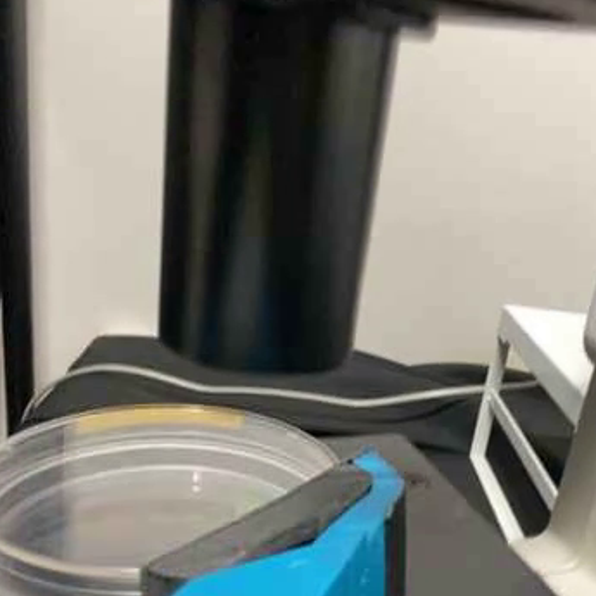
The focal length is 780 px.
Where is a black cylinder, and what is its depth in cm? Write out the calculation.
Position in the image: (277, 196)
Endpoints: (165, 173), (373, 195)
Size in the image = sqrt((373 - 165)^2 + (195 - 173)^2) = 209 px
Actual size: about 4.1 cm
Depth = focal length * actual size / size in the image = 780 * 4.1 / 209 = 15.3 cm
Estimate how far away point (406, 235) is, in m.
0.833
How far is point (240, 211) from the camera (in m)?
0.147
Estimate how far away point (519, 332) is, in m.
0.606
